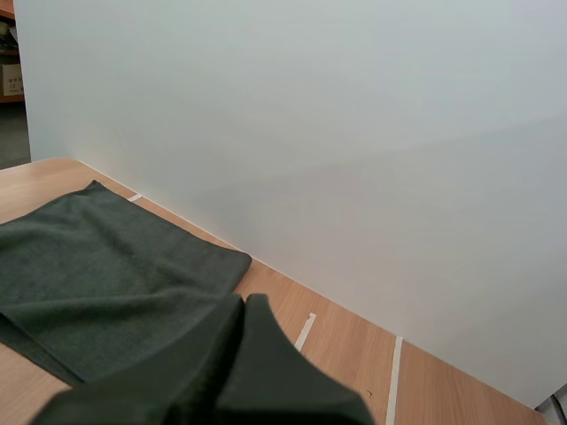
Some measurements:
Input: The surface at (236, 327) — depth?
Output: approx. 92 mm
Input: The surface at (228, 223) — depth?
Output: approx. 693 mm
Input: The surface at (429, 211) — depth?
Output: approx. 536 mm
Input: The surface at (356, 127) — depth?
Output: approx. 527 mm
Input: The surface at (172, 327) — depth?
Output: approx. 502 mm
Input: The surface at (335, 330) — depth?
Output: approx. 609 mm
